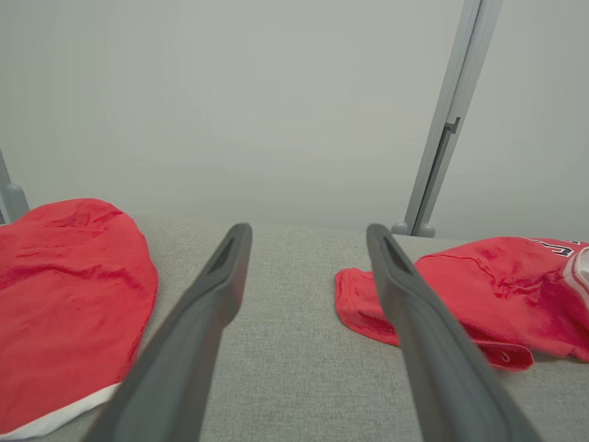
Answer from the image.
Q: Based on this photo, what's the distance between the spot at pixel 181,134 and the garment at 478,288, in centimetres? Format: JSON
A: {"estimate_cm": 64.1}
Q: Given the garment at 478,288 and the spot at pixel 429,322, return the one closer to the camera. Format: JSON
A: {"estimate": "spot at pixel 429,322"}
Q: Determine the distance from the spot at pixel 353,143 to the spot at pixel 562,59. [centimetres] Format: JSON
A: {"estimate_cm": 44.6}
Q: Work out how far the spot at pixel 353,143 is from the camera's viewpoint. [centimetres] Format: JSON
A: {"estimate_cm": 64.8}
